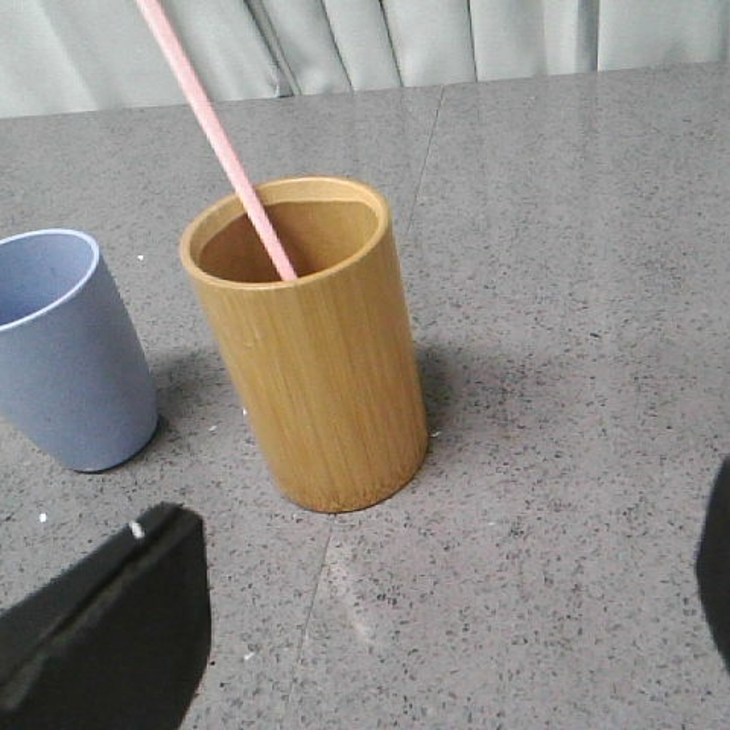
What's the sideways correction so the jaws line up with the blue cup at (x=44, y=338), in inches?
My estimate is 6.6 in left.

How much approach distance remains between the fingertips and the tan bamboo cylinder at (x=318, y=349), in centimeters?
Something like 16.5 cm.

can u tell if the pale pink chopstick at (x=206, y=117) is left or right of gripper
I'm going with left.

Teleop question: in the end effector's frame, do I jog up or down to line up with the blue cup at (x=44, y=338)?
Go down.

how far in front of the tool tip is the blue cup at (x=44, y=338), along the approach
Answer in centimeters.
20.1 cm or so.

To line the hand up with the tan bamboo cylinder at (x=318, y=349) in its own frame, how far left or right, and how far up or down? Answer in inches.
It's 1.9 in left and 1.1 in down.

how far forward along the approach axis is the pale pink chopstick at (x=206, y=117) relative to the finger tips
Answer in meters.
Something like 0.215 m.

